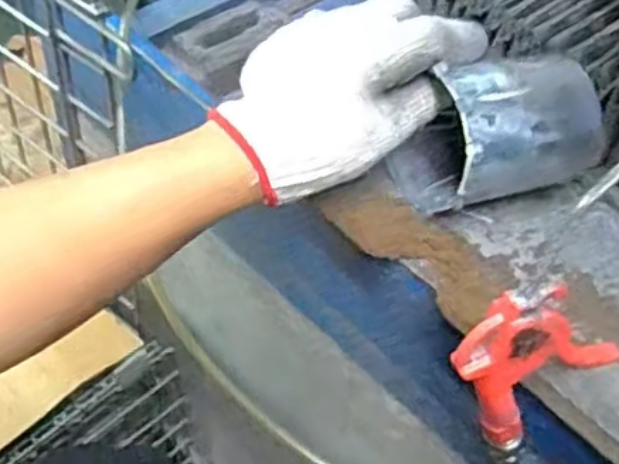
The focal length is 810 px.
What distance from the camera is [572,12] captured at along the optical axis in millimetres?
587

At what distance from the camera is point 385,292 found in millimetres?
545

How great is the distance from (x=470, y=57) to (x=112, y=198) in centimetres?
23.1

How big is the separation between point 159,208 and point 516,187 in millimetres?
227

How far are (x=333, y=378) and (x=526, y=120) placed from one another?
296 millimetres

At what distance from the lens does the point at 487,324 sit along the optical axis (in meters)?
0.380

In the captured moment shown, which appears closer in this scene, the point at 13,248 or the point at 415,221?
the point at 13,248

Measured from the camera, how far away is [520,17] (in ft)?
1.895

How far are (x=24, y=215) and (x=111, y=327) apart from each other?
426 millimetres

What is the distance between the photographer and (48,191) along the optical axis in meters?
0.438

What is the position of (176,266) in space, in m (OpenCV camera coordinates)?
(-0.145, 0.038, 0.880)

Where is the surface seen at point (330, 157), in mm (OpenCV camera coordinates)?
(12, -43, 470)

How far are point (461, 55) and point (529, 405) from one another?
209 millimetres

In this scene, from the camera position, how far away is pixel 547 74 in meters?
0.509

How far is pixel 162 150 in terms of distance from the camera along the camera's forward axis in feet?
1.542

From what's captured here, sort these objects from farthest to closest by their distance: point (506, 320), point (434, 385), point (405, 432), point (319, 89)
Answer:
1. point (405, 432)
2. point (434, 385)
3. point (319, 89)
4. point (506, 320)

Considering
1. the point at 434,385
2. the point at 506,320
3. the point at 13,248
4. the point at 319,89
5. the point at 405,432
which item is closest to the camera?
the point at 506,320

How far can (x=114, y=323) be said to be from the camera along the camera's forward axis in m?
0.842

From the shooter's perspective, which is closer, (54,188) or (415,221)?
(54,188)

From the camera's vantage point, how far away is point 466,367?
393 millimetres

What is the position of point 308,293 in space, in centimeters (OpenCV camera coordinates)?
(-0.1, 4.7, 62.2)

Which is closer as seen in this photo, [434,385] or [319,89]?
[319,89]

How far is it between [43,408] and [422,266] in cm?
42.9
